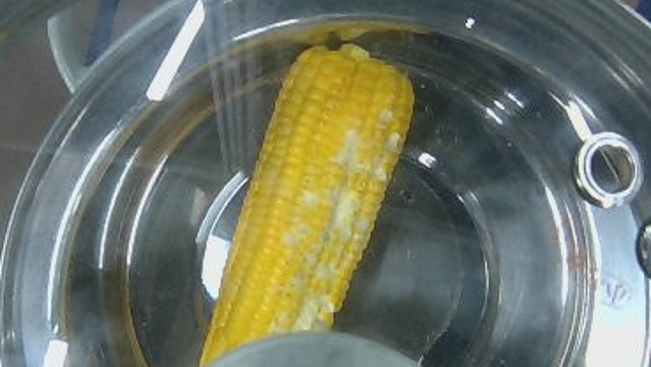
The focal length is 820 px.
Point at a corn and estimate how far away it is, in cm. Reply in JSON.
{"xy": [313, 209], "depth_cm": 29.7}
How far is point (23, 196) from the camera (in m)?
0.25
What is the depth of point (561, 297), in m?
0.28
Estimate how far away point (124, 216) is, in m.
0.28
